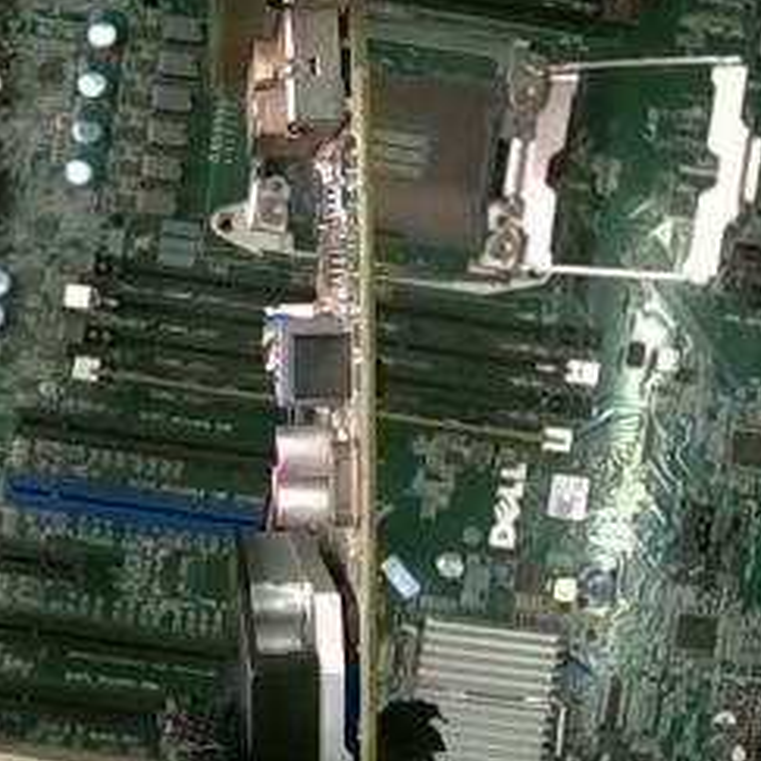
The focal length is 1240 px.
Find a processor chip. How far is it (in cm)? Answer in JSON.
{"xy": [436, 126], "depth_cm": 37.0}
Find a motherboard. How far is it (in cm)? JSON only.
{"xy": [61, 245], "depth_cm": 36.9}
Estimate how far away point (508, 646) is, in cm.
37.2
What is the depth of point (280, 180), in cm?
36.7
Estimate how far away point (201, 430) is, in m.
0.371
